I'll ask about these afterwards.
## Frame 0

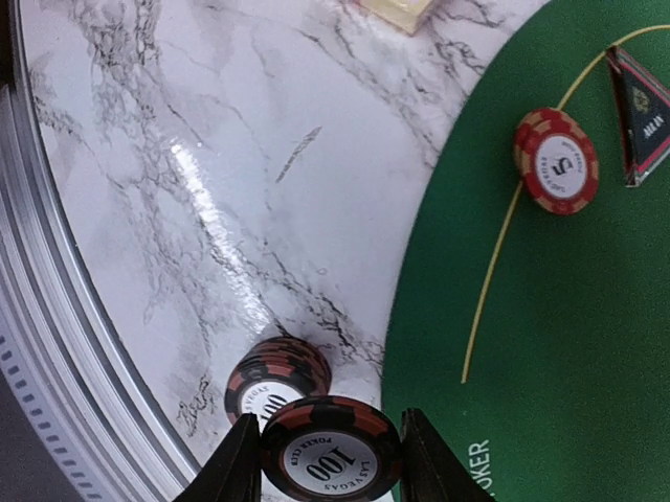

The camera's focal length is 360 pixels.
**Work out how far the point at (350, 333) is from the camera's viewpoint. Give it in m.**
0.150

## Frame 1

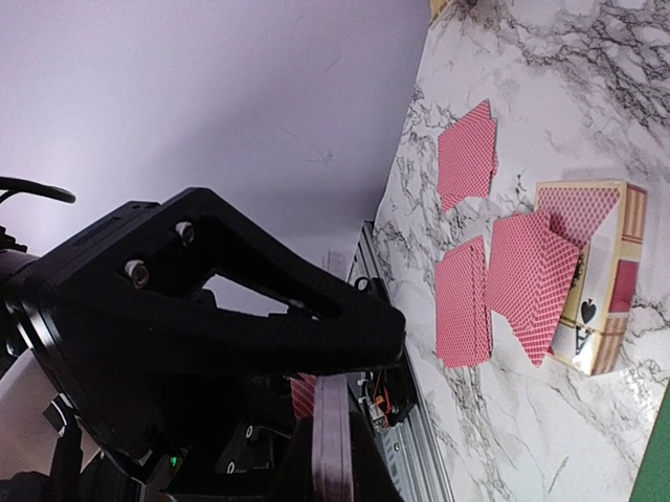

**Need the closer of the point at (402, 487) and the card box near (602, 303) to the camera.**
card box near (602, 303)

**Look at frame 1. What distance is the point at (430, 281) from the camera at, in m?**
0.344

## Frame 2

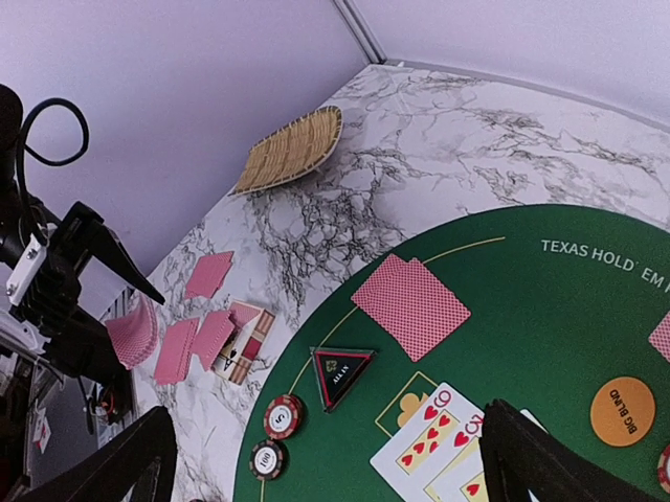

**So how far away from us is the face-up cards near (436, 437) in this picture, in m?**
0.237

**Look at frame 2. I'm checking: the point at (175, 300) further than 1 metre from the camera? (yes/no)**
No.

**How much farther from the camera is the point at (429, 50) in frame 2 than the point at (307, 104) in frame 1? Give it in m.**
0.086

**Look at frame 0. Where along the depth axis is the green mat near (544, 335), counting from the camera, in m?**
0.143

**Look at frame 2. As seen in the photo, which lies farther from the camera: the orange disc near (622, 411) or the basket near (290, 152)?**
basket

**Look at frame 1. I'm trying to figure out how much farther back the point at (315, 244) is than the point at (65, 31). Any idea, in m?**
0.280

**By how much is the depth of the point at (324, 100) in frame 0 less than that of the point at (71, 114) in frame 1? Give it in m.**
0.280

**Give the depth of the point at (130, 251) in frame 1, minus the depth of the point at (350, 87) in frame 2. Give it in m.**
-0.577

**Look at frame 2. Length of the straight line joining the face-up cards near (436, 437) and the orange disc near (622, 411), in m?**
0.140

